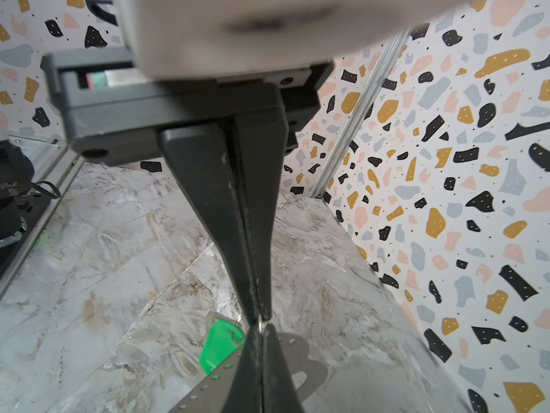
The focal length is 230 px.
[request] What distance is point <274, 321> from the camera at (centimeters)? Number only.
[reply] 41.1
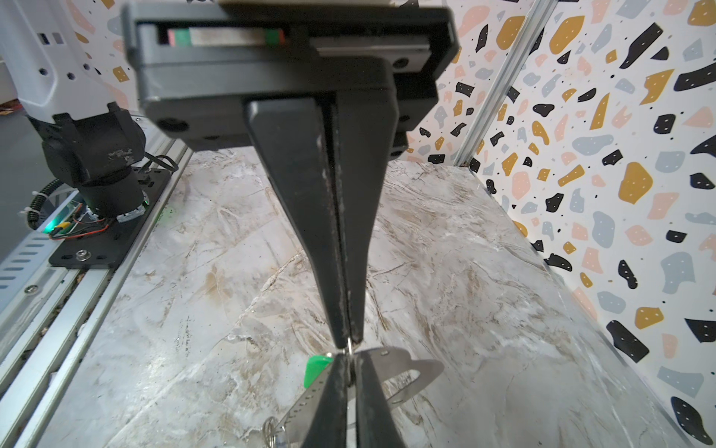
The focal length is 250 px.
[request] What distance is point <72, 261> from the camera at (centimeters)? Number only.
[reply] 31.1
